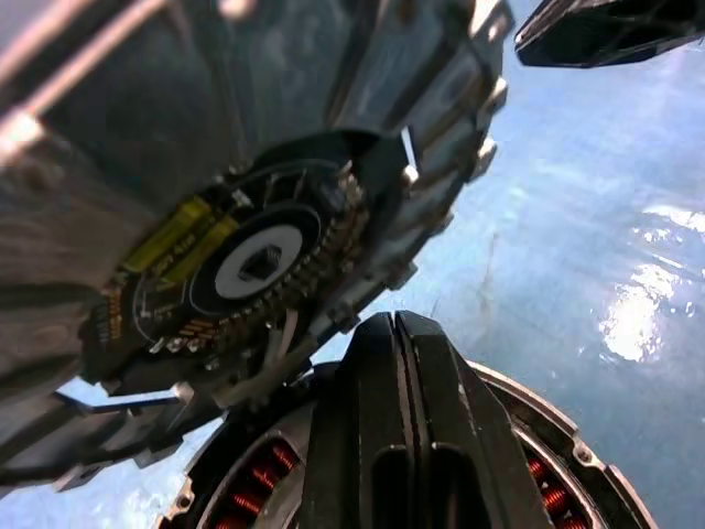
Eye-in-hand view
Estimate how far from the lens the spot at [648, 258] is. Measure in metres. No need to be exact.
about 0.18 m
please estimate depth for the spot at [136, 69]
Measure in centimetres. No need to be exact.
about 4 cm
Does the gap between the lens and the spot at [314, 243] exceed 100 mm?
no
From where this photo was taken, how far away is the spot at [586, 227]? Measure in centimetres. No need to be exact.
about 19 cm
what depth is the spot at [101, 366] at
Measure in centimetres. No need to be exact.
about 6 cm
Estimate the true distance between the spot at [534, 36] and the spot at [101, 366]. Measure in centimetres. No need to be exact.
about 13 cm
